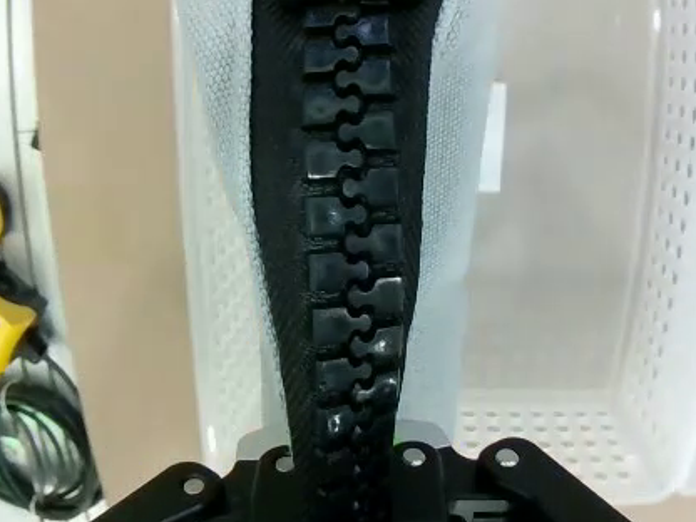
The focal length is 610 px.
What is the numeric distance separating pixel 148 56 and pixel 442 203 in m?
0.221

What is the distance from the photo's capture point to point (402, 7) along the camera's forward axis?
0.289 ft

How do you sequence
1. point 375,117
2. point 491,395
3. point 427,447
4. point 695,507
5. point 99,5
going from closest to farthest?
point 375,117
point 427,447
point 99,5
point 491,395
point 695,507

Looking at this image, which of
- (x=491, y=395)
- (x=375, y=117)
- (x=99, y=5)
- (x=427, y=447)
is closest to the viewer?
(x=375, y=117)

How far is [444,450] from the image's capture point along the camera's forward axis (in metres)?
0.112

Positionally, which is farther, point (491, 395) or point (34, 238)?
point (34, 238)

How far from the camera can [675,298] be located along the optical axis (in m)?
0.249

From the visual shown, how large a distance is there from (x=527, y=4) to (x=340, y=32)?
19.8cm

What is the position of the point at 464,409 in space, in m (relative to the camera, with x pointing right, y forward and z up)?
(0.060, 0.302, -0.076)

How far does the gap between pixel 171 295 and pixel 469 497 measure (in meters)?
0.241

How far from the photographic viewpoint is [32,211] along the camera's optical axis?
45.4 cm

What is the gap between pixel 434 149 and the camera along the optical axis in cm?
10.1

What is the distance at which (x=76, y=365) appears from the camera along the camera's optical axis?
33.6 cm

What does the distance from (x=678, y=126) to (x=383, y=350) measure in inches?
8.47

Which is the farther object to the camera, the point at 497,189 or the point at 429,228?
the point at 497,189

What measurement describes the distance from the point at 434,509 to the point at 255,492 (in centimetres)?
3.0

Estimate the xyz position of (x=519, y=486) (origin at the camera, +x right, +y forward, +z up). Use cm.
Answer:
(3.1, 10.1, -4.0)

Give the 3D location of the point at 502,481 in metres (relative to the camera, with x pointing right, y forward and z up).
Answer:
(0.028, 0.102, -0.040)

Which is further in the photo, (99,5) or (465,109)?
(99,5)

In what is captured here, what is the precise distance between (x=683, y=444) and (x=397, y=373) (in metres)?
0.214

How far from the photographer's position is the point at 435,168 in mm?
103

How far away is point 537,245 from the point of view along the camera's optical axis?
0.931 feet

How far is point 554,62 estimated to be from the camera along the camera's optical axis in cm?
25.5
